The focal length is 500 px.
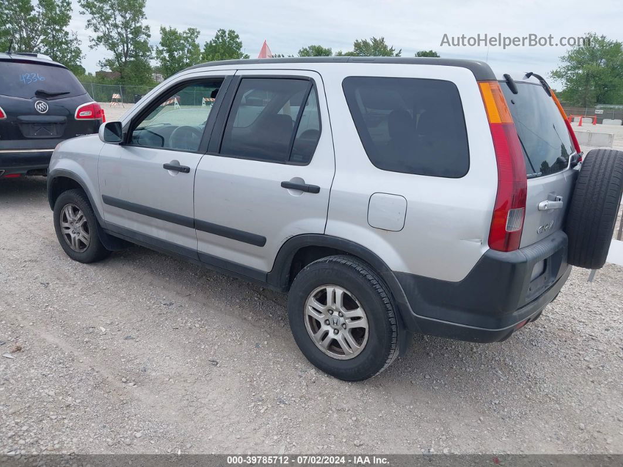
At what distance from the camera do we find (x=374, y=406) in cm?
289

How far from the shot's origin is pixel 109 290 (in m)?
4.24

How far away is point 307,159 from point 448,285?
1123 mm

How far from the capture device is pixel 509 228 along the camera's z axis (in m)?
2.41

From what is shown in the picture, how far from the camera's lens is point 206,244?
3.62 meters

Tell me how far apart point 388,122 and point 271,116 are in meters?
0.87

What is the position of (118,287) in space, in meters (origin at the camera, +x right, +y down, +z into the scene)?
(-1.67, 0.47, 4.30)

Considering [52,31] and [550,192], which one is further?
[52,31]

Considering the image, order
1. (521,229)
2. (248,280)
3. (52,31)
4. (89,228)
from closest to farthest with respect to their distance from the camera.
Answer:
(521,229) → (248,280) → (89,228) → (52,31)

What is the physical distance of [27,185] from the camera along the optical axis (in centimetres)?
789

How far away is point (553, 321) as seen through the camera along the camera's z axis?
157 inches

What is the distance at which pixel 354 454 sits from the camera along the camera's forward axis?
8.29 ft

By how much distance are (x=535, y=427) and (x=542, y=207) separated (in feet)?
4.03

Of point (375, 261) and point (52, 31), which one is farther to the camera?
point (52, 31)

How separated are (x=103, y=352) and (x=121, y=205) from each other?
1.31 meters

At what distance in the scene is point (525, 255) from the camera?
2481 millimetres

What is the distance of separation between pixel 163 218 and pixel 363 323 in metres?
1.83

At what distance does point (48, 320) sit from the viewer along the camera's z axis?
3672 millimetres

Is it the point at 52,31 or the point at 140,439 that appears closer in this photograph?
the point at 140,439

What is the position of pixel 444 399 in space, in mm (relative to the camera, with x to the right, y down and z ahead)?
(800, 1001, 3002)

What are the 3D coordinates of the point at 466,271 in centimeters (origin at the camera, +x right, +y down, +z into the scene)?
(77, 19, 248)

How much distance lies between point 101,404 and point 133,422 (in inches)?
9.9

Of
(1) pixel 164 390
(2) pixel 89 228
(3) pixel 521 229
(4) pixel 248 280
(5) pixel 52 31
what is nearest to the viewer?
(3) pixel 521 229
